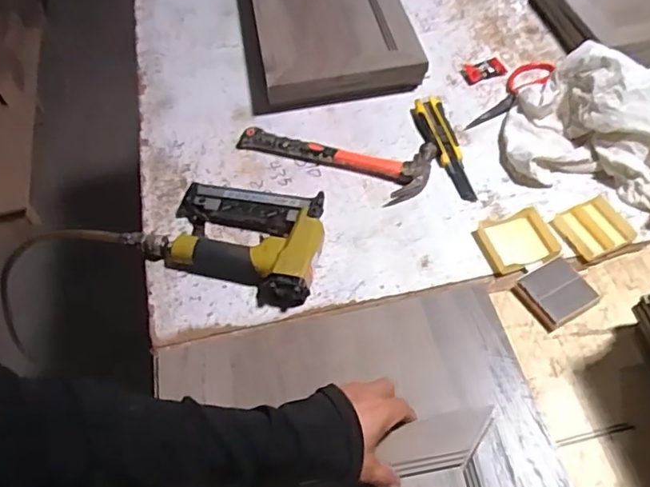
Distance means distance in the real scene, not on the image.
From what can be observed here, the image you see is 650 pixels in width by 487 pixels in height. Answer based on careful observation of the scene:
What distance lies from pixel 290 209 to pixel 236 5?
1.489ft

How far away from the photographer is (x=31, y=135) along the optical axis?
1793 mm

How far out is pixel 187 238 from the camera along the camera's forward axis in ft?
2.19

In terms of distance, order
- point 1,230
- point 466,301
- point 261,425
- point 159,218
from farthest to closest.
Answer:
point 1,230 > point 159,218 > point 466,301 > point 261,425

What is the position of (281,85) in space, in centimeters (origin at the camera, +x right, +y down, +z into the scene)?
(-6.1, -21.9, 78.2)

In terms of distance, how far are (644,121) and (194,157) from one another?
586 millimetres

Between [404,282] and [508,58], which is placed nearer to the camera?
[404,282]

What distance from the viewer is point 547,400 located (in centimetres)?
56.1

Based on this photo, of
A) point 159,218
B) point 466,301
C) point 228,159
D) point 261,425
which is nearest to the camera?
point 261,425

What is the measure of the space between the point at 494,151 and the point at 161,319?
1.578 ft

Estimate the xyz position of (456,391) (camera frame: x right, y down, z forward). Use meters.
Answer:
(0.130, 0.146, 0.554)

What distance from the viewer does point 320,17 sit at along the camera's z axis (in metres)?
0.88

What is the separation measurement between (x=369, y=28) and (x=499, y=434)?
1.969 ft

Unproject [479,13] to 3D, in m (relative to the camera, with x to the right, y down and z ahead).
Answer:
(0.261, -0.389, 0.944)

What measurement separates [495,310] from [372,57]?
411 millimetres

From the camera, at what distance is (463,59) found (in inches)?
34.22

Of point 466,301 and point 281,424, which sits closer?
point 281,424

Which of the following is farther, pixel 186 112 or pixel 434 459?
pixel 186 112

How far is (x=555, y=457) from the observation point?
0.53 meters

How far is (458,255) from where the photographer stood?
2.170 ft

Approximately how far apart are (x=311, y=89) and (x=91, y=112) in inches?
54.05

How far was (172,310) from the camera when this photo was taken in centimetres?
64.2

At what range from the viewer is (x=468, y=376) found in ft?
1.86
